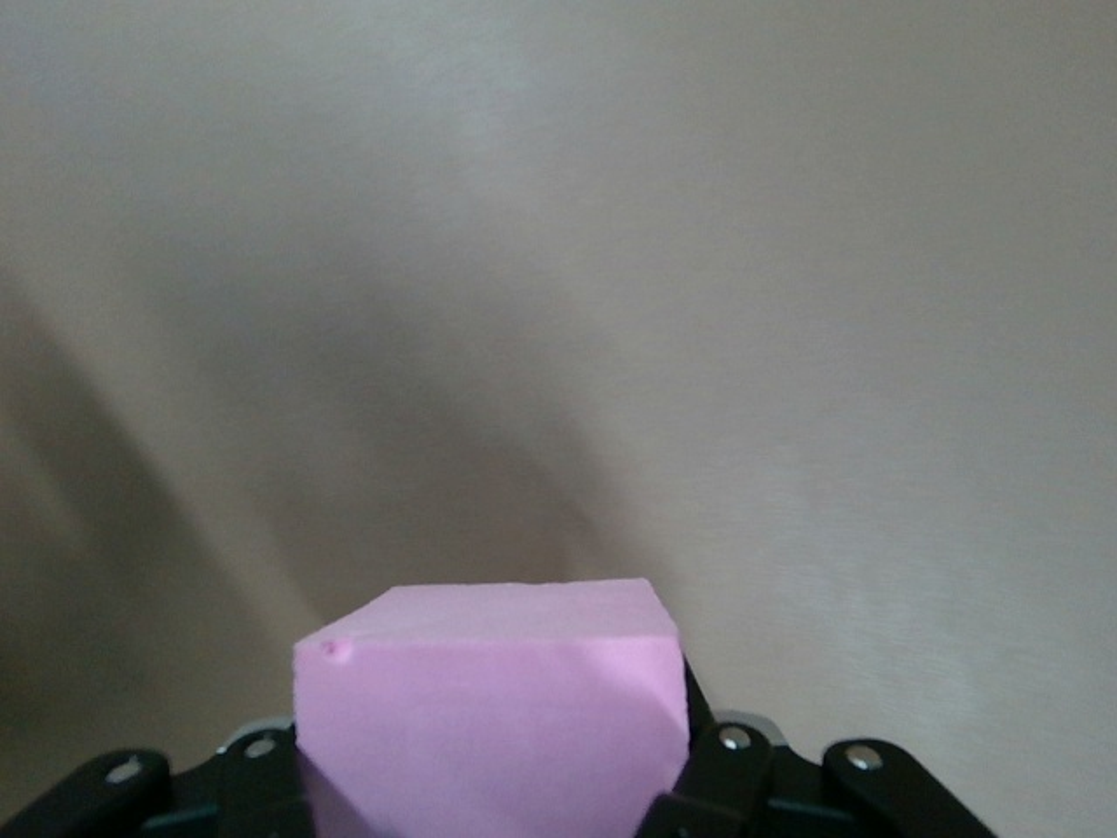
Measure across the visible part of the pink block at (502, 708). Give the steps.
Real size ≈ 6.2 cm
Opposite edges: (295, 708), (685, 708)
Apparent size = 685 - 295 = 390 px
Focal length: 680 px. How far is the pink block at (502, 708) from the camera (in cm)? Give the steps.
Depth = focal length · real size / apparent size = 680 · 6.2 / 390 = 10.8 cm
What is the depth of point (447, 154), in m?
0.218
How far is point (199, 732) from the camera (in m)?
0.217
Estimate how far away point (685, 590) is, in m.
0.208
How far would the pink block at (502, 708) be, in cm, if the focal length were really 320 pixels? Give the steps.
Depth = focal length · real size / apparent size = 320 · 6.2 / 390 = 5.1 cm
